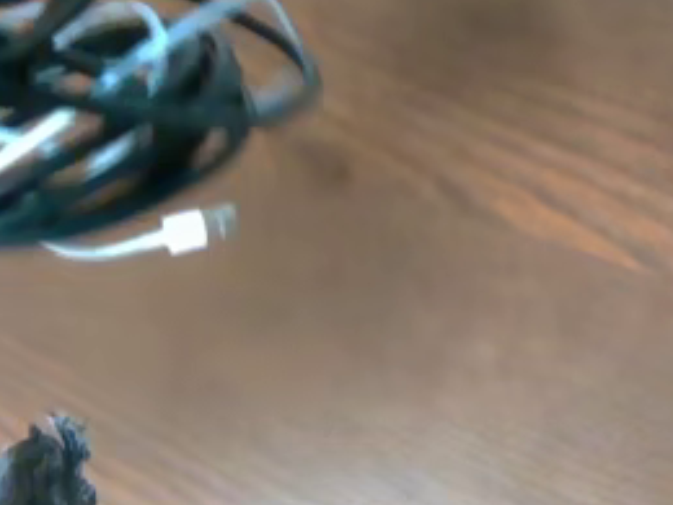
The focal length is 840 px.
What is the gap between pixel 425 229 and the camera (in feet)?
1.25

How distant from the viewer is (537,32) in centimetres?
39.3

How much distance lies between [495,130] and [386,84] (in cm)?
6.1

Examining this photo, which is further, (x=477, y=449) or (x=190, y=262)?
(x=190, y=262)

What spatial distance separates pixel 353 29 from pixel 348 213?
99 millimetres

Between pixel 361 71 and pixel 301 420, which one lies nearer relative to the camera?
pixel 301 420

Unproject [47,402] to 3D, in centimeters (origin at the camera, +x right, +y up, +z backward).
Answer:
(-13.0, -6.9, -41.7)

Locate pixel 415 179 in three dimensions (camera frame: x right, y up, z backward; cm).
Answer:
(3.8, 3.4, -39.0)

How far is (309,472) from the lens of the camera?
367mm

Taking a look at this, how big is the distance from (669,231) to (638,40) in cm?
9.6

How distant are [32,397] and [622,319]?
27.3 cm

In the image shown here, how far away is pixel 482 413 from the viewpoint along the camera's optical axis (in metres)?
0.35

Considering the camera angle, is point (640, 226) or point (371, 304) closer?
point (640, 226)

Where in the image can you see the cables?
(1, 117)

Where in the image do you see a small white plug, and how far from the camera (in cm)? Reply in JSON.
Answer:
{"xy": [200, 231], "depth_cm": 41.8}

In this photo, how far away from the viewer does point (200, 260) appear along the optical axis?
41.4cm

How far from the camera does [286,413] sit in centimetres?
37.8

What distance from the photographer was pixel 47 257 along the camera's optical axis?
0.44 m

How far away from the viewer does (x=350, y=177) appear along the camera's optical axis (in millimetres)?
401
